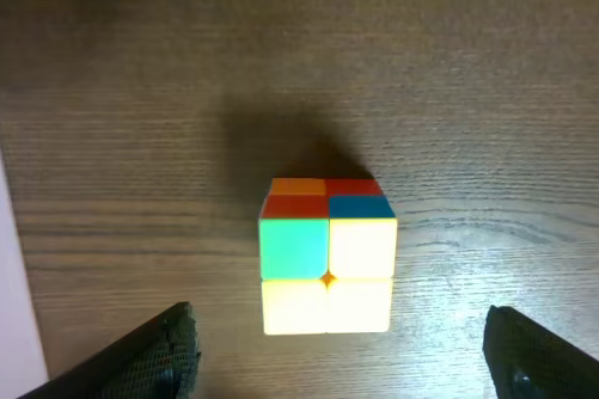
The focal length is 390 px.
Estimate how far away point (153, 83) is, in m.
0.170
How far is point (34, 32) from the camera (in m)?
0.161
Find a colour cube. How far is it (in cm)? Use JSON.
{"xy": [329, 220], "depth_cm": 14.0}
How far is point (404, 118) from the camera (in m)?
0.183
